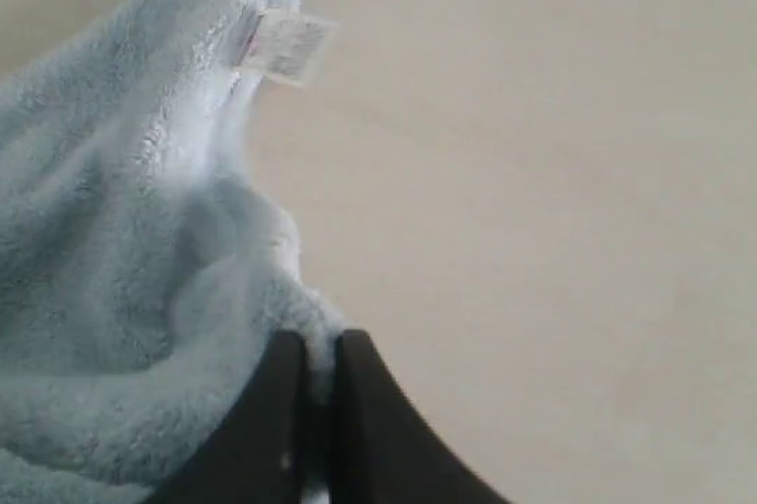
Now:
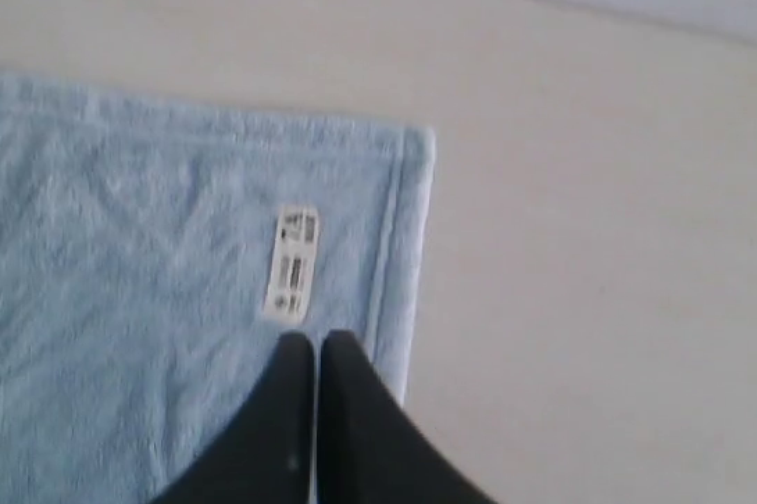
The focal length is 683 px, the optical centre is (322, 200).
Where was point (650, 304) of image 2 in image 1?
[735, 68]
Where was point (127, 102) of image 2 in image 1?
out of view
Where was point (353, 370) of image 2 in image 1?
on the gripper
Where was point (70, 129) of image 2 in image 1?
out of view
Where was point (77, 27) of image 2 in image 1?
out of view
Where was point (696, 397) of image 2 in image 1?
out of view
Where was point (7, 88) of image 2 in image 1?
out of view
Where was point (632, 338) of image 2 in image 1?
[718, 96]
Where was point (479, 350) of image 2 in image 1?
[579, 97]
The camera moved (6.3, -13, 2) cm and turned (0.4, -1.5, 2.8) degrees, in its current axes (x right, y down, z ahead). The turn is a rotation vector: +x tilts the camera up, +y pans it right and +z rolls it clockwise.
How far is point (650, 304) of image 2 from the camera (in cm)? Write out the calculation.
Match in image 1: (735, 68)
Lens distortion: small
With the camera's turn undone = (735, 68) rotated by (-0.4, 1.5, -2.8) degrees = (752, 50)
Shift in y = 50 - 304 = -254 px
Pixels from centre = 50 - 200 = -150 px
Depth = (focal length * move down - pixels from centre * move ahead) / shift = (683 * (-13) - (-150) * 2) / (-254) = (-8879 - (-300)) / (-254) = -8579 / (-254) = 33.8 cm
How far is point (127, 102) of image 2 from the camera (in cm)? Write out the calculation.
Match in image 1: out of view, so can't triangulate
Depth: about 35.5 cm
